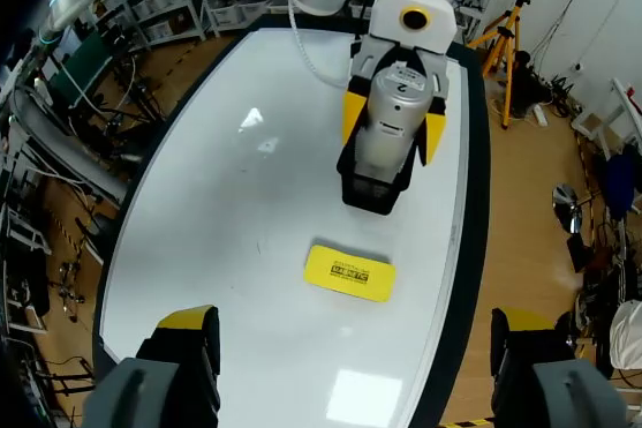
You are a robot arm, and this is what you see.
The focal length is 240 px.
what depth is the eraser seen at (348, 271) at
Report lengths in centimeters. 28.7 cm
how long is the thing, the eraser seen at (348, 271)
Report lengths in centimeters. 11.0 cm
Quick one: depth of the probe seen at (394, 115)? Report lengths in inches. 6.8 in
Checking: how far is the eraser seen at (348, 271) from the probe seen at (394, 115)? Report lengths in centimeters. 19.0 cm
